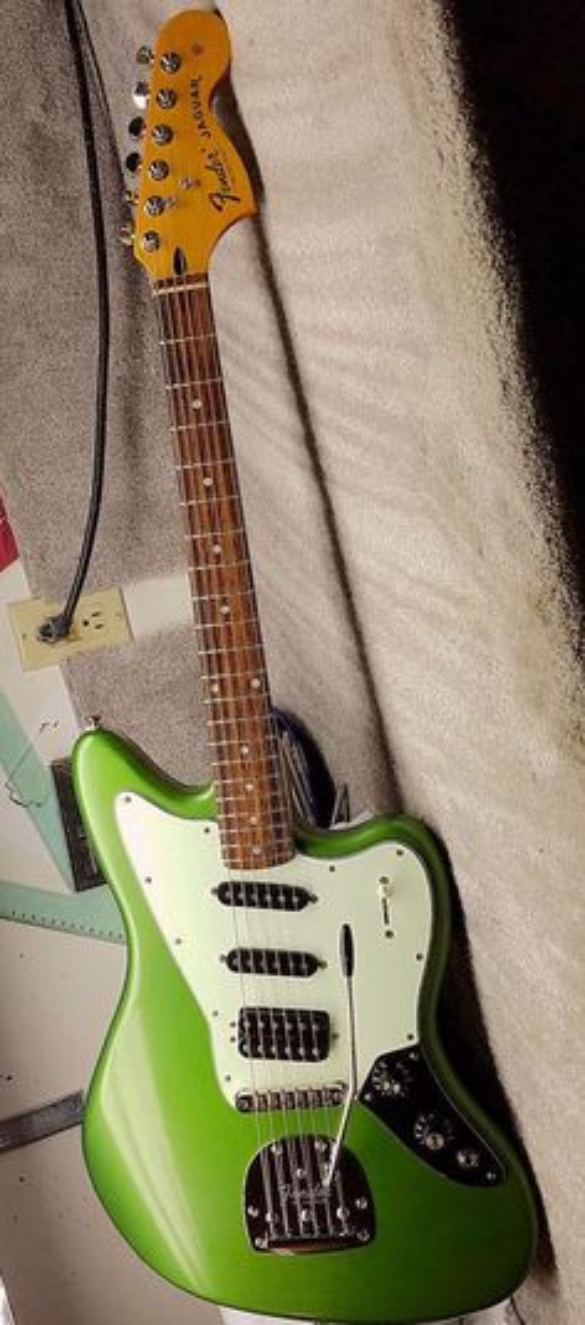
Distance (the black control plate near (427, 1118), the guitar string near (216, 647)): 0.4 m
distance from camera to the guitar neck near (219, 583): 1.7 m
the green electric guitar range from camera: 1.7 m
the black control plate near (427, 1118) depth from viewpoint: 1.7 m
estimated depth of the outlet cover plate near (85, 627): 2.1 m
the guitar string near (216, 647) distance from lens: 1.7 m
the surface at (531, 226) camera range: 1.2 m
